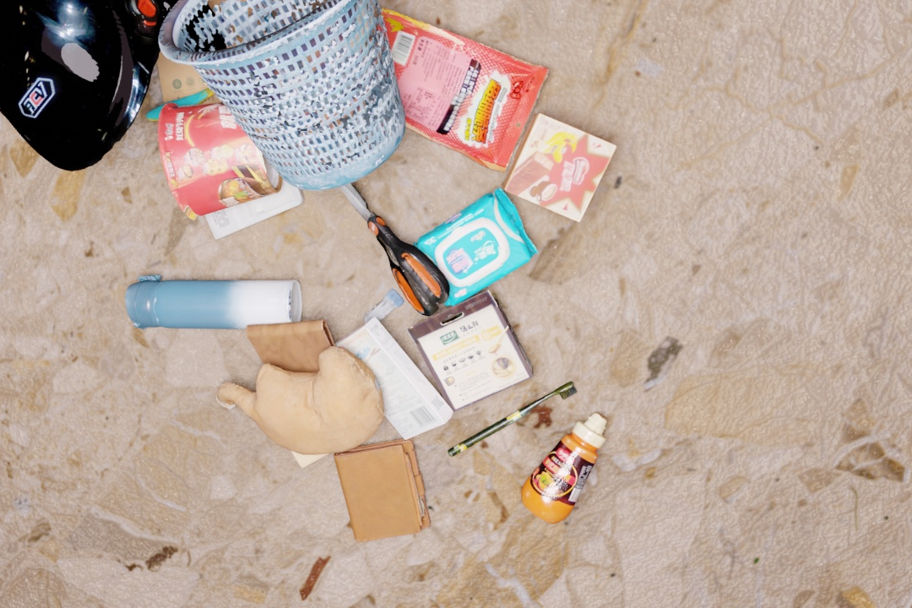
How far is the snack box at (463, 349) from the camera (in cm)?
95.8
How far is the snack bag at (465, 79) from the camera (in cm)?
89.2
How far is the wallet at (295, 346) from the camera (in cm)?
97.1
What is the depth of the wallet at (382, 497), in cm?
102.5
